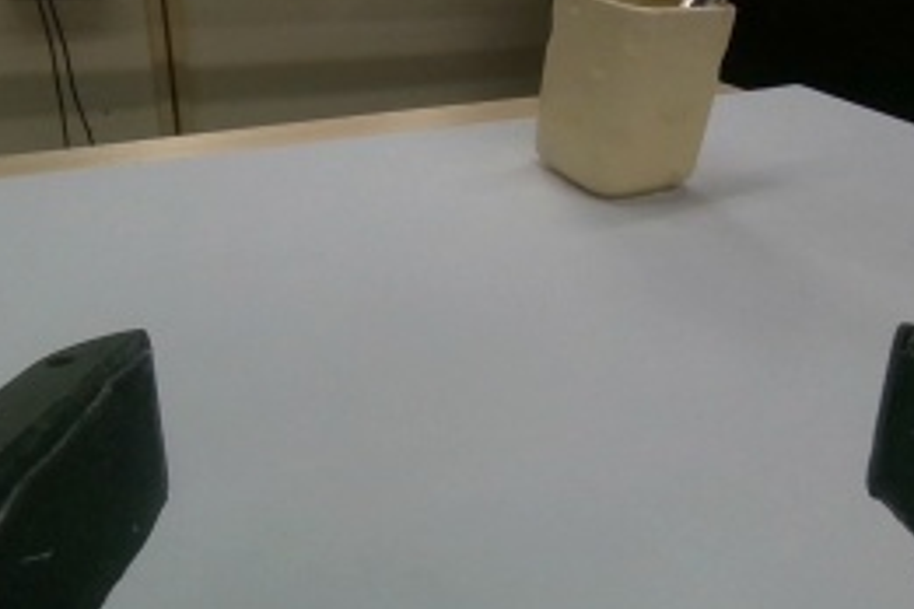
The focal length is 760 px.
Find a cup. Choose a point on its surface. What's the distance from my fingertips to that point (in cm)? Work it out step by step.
Where the fingertips would meet: at (507, 359), depth ≈ 11.4 cm
Cup: at (635, 54), depth ≈ 39.9 cm
Ahead = object depth − fingertip depth = 39.9 − 11.4 = 28.5 cm
Right of the fingertips ≈ 9.2 cm
Down from the fingertips ≈ -14.2 cm
Distance = √(ahead² + right² + down²) = √(28.5² + 9.2² + (-14.2)²) = 33.1 cm
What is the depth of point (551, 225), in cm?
41.4
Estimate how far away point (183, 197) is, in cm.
40.9
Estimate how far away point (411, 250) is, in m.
0.377
